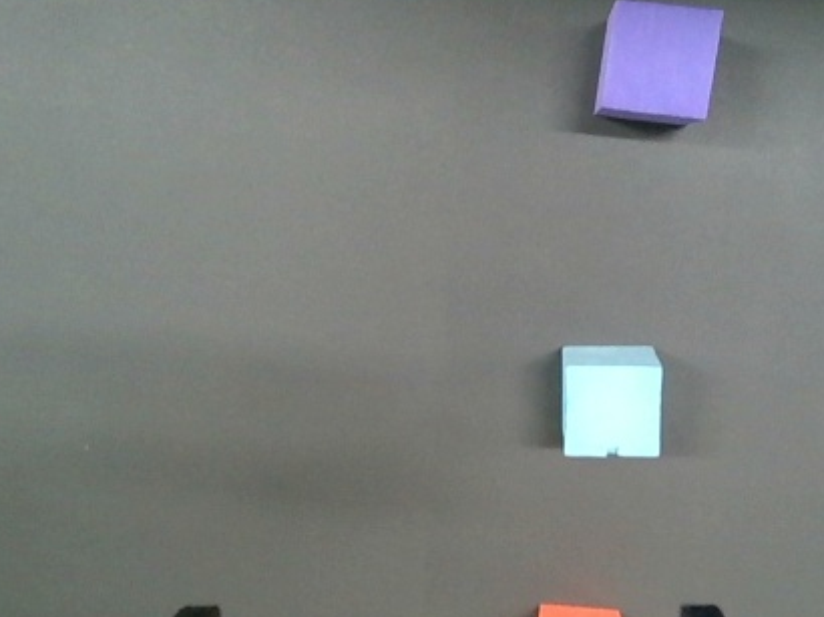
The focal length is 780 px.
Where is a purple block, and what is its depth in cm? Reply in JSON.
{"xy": [658, 45], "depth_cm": 44.4}
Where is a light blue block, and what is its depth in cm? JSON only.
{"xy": [609, 380], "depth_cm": 49.2}
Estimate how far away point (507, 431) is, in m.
0.561
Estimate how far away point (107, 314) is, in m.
0.560
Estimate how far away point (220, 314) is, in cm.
55.5
